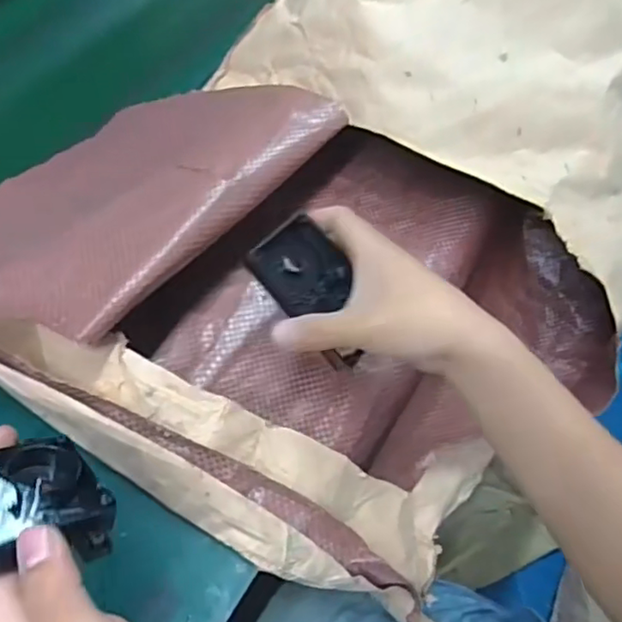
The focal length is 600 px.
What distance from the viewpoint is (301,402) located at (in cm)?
46.9

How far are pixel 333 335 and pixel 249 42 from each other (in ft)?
1.12

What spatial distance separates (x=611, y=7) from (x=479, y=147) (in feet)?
0.54

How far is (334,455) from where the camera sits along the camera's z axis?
0.44 m

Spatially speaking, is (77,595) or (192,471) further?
(192,471)

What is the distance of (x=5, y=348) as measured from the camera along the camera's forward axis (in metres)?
0.40

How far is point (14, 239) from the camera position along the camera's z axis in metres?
0.48

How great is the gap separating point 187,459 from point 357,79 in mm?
346

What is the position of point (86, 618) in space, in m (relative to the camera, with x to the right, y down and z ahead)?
(-0.089, 0.122, 0.230)

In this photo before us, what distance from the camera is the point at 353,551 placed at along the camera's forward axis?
0.43 metres

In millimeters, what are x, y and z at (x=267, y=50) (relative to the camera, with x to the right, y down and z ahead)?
(-42, -242, 575)

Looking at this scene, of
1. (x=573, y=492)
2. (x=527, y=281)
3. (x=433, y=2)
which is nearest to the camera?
(x=573, y=492)

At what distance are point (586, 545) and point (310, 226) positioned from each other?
0.915ft

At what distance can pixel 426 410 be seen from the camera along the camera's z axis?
60.2cm

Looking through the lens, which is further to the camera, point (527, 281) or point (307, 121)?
point (527, 281)

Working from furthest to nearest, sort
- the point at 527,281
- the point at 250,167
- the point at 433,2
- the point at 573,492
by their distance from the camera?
the point at 527,281
the point at 433,2
the point at 250,167
the point at 573,492

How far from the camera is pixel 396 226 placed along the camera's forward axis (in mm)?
571

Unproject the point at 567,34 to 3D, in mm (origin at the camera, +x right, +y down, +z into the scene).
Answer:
(214, -230, 530)

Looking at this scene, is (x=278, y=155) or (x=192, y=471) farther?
(x=278, y=155)

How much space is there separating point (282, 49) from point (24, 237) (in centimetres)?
28.6

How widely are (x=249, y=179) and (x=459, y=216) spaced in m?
0.21

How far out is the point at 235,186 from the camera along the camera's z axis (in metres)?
0.46

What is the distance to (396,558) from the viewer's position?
45.7 cm
